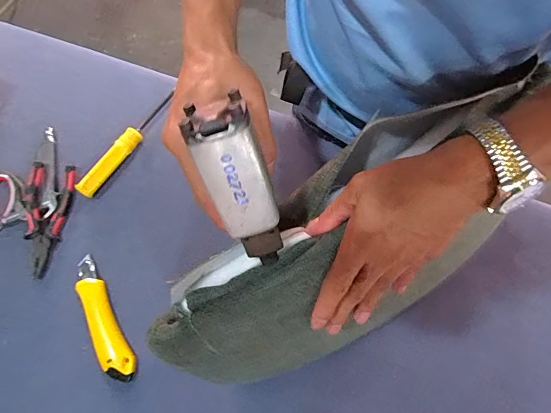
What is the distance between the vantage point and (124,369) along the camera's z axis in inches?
17.30

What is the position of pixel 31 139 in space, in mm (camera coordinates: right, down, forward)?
(-361, -99, 538)

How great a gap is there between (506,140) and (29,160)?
58.3 centimetres

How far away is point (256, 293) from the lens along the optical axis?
0.964ft

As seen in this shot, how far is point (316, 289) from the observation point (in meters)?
0.30

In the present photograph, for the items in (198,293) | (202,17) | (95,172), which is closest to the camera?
(202,17)

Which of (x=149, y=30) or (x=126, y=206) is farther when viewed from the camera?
(x=149, y=30)

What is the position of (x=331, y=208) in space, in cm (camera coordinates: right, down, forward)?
(4.6, 0.2, 30.1)

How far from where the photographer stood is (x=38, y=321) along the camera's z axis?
477mm

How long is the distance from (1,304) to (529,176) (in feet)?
1.97

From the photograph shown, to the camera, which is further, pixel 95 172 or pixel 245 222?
pixel 95 172

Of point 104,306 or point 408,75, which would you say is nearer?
point 408,75

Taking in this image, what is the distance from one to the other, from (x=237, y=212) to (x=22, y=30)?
1.998ft

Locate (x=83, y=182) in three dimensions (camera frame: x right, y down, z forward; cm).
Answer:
(-25.8, -3.2, 49.0)

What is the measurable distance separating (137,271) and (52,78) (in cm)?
34.8

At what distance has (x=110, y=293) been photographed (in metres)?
0.48

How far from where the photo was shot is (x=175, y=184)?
524 millimetres

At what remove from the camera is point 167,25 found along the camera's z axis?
1.45m

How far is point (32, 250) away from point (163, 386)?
0.25 meters

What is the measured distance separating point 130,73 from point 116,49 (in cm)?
105.1

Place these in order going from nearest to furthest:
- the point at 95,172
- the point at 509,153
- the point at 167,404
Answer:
the point at 509,153, the point at 167,404, the point at 95,172

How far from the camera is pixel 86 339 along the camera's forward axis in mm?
473

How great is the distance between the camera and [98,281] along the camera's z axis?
1.568 ft
